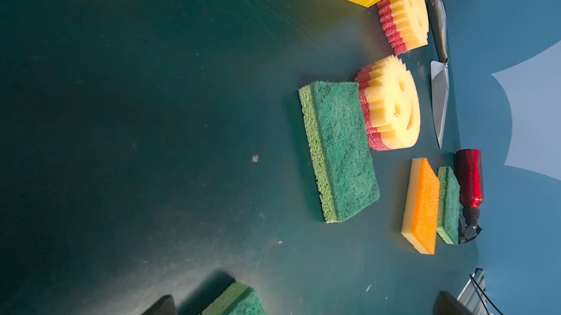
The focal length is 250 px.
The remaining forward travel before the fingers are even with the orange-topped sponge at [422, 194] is 9 inches.
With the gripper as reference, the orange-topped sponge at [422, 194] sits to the right.
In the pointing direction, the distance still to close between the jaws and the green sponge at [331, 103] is 6 inches.
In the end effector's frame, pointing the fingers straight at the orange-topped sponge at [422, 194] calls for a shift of 7 inches right and 5 inches down.
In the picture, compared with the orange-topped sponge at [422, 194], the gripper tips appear lower.
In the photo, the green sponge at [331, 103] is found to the right of the gripper.
